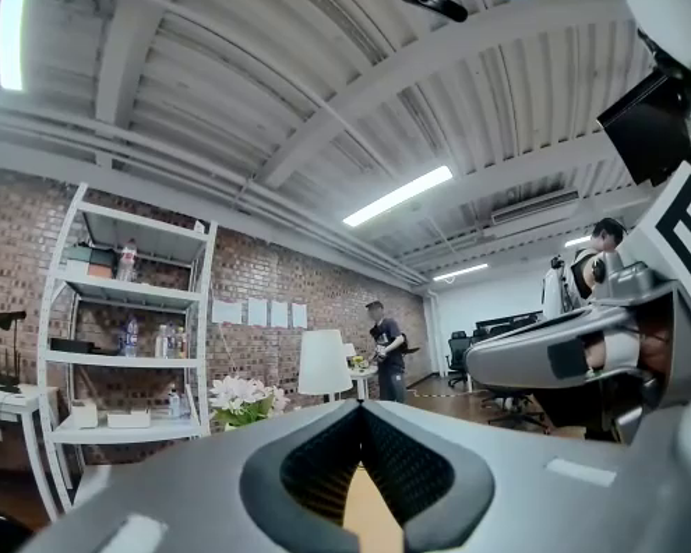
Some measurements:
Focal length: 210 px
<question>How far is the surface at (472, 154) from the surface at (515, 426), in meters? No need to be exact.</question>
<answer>roughly 3.00m</answer>
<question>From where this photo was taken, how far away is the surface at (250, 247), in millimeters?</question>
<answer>roughly 2274mm</answer>
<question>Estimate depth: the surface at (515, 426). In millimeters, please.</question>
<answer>roughly 1470mm</answer>
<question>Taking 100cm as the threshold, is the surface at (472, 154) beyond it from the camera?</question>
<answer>yes</answer>
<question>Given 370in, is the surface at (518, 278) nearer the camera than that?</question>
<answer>yes</answer>
